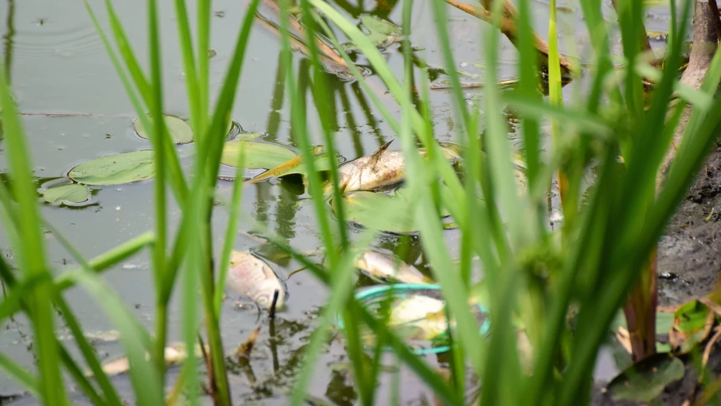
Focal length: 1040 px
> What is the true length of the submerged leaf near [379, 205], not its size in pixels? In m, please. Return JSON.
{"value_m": 0.15}
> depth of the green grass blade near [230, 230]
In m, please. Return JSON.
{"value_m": 0.97}
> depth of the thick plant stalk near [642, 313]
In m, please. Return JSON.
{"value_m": 1.00}
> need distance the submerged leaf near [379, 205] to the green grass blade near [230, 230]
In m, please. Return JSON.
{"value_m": 0.44}
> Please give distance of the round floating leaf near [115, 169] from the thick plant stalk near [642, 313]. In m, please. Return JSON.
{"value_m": 0.75}
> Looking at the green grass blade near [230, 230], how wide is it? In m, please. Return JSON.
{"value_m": 0.01}
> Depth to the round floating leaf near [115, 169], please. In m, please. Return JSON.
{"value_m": 1.42}
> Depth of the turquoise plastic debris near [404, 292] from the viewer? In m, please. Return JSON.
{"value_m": 1.23}
